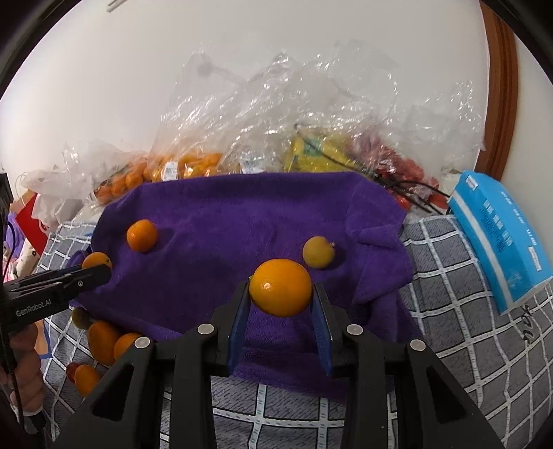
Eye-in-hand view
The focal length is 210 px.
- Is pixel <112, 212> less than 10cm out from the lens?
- No
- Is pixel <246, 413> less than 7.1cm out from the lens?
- No
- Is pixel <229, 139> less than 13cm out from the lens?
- No
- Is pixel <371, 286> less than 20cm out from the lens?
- Yes
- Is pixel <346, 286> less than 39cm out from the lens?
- Yes
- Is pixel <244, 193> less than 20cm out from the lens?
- No
